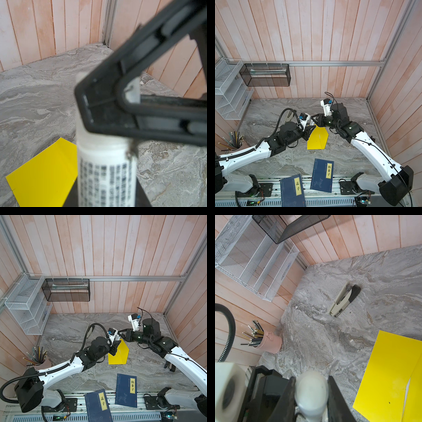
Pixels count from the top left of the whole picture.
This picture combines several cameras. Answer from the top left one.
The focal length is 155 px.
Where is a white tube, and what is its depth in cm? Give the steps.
Location: (104, 166)
Opposite edges: (77, 167), (136, 167)
Size in the image = 136 - 77 = 59 px
Real size ≈ 2.3 cm
Distance from the camera = focal length · real size / size in the image = 155 · 2.3 / 59 = 6.0 cm
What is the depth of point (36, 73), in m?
0.526
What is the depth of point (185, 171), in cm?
37.4
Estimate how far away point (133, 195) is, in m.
0.061
